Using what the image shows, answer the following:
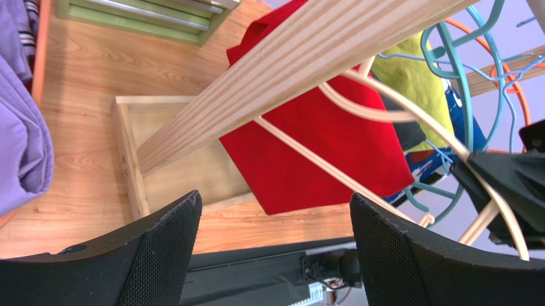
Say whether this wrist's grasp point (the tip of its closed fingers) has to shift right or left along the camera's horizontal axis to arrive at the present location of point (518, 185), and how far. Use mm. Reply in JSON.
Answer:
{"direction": "right", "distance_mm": 182}

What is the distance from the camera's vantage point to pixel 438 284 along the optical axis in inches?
2.56

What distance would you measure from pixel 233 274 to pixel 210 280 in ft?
0.172

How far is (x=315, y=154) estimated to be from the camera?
1.233 ft

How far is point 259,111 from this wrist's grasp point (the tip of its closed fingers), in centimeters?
10.0

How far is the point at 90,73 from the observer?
503 millimetres

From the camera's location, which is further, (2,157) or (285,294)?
(285,294)

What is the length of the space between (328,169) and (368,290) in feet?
0.843

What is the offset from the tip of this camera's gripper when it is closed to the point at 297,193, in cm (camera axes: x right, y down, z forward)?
(3.3, 3.7, 27.1)

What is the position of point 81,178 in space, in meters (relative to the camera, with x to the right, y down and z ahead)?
(-0.328, 0.038, 0.461)

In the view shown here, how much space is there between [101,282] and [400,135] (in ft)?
1.470

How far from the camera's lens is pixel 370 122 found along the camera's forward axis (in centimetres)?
32.8

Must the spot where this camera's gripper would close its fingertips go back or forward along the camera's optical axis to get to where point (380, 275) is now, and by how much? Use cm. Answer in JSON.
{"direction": "back", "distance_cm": 4.8}

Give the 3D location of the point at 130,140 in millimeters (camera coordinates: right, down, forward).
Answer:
(-253, -27, 478)

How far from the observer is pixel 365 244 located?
4.58 inches

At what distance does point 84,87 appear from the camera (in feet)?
1.610

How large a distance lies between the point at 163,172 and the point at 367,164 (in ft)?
1.283

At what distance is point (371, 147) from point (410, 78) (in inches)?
7.61

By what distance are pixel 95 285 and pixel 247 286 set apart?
1.987ft

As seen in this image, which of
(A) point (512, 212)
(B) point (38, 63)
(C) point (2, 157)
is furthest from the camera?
(B) point (38, 63)

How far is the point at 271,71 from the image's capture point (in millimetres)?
207

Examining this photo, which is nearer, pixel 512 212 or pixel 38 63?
pixel 512 212

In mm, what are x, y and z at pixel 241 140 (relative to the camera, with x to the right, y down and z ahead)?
(-57, -26, 447)

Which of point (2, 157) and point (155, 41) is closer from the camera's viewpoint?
point (2, 157)

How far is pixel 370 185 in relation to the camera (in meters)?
0.358

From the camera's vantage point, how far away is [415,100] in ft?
1.527

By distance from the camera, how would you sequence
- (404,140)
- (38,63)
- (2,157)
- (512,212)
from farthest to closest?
(404,140) → (38,63) → (2,157) → (512,212)
